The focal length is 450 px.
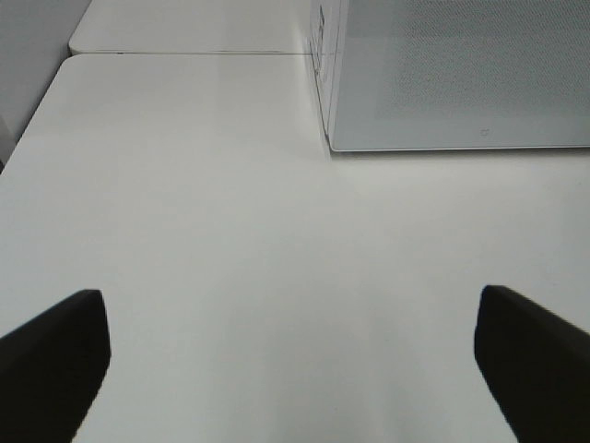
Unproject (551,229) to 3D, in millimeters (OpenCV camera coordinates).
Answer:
(204, 22, 363)

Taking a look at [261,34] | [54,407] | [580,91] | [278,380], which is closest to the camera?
[54,407]

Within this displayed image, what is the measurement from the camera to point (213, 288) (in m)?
0.339

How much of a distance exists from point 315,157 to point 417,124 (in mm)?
98

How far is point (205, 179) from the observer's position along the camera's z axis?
0.420 metres

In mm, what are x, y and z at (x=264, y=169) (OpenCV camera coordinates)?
(-27, -30, 427)

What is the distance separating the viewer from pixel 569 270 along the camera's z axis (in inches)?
13.29

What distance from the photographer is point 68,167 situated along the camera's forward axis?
44.2 centimetres

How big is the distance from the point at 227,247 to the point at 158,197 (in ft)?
0.294

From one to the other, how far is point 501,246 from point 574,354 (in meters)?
0.286

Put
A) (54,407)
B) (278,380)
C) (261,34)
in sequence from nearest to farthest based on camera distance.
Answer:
(54,407), (278,380), (261,34)

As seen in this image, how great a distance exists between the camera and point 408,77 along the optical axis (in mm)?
380

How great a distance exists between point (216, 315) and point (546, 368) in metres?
0.258

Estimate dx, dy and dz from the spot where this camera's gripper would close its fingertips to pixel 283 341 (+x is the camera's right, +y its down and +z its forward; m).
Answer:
(-0.007, 0.063, 0.188)

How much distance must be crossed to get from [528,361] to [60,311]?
0.103 meters

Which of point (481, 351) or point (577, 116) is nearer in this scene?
point (481, 351)

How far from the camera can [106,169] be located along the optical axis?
437mm

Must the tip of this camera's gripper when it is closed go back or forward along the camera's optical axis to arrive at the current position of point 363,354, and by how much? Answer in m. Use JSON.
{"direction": "forward", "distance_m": 0.179}

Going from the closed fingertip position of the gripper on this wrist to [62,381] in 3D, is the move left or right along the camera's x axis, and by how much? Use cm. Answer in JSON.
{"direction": "left", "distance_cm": 4.9}

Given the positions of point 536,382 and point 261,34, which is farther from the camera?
point 261,34

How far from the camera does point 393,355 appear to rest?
299 mm

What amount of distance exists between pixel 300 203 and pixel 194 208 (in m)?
0.091

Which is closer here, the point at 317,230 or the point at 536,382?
the point at 536,382

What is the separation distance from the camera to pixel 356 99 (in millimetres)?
398

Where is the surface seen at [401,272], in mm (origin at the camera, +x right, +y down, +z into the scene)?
(81, 54, 343)

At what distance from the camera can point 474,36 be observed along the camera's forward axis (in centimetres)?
35.6

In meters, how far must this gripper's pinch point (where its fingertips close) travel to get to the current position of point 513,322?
0.053
